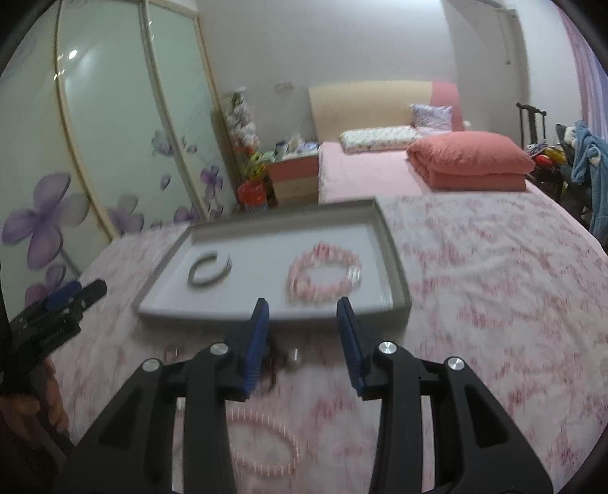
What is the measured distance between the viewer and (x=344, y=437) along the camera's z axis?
0.125 meters

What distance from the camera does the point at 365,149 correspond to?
1610 mm

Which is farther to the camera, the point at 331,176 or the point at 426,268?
the point at 331,176

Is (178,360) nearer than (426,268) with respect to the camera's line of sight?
Yes

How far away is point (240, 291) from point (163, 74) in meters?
1.769

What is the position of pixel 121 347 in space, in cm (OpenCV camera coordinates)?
(-24.5, 13.4, 22.1)

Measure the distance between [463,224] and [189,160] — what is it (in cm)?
172.8

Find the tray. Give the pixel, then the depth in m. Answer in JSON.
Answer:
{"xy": [198, 317], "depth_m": 0.207}

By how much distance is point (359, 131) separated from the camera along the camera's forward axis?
1.798 m

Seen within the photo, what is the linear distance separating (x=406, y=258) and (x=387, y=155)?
57.74 inches

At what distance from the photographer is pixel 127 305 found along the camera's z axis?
0.290 metres

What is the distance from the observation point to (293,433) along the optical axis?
134mm

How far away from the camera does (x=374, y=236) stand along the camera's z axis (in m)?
0.308

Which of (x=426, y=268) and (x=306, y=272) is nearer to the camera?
(x=426, y=268)

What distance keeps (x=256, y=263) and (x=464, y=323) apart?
10.28 inches

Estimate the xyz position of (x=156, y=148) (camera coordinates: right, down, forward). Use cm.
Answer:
(-92.7, -63.1, 116.6)

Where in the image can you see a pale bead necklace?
(262, 445)

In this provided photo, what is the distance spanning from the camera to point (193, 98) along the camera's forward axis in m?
1.494

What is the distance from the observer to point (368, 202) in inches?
13.23
